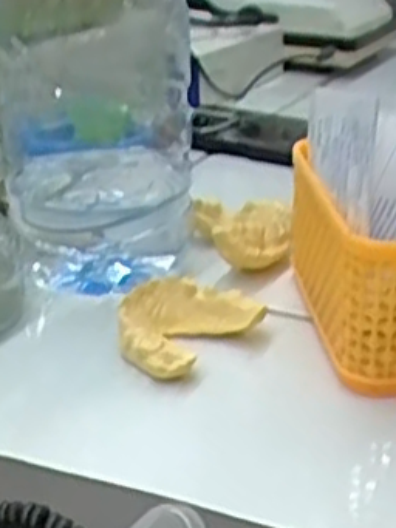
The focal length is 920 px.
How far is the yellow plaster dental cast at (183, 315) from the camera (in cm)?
37.5
